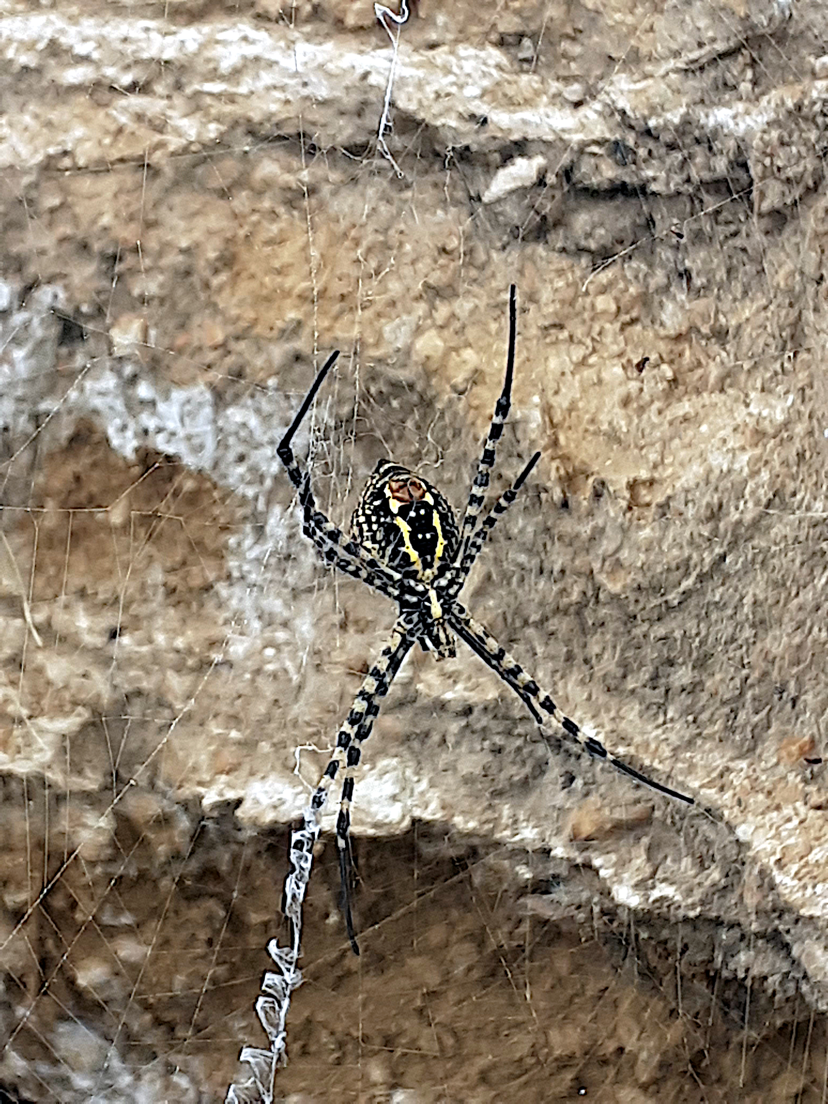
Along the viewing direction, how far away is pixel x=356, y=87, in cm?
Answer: Roughly 12.9cm
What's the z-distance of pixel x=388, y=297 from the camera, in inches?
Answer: Roughly 5.2in
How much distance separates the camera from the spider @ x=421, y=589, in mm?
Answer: Roughly 136mm
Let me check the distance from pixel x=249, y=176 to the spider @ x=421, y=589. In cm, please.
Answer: Roughly 4.1cm
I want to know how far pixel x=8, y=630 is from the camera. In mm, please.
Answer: Roughly 132mm
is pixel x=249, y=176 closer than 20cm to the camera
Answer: Yes
